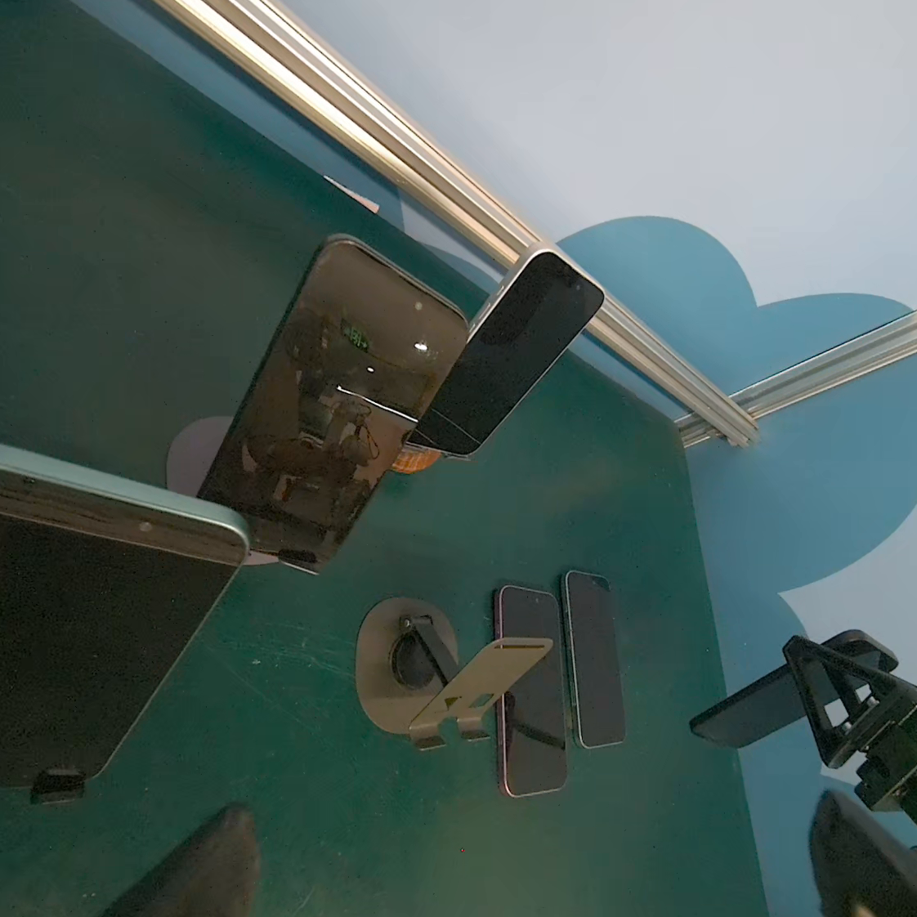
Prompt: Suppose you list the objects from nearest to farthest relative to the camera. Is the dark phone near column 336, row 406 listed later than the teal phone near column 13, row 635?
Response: yes

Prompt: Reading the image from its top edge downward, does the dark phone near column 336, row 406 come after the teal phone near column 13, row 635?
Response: no

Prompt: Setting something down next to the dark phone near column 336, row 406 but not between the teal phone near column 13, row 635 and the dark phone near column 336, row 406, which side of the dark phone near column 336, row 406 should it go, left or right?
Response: right

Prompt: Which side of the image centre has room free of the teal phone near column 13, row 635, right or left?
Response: right

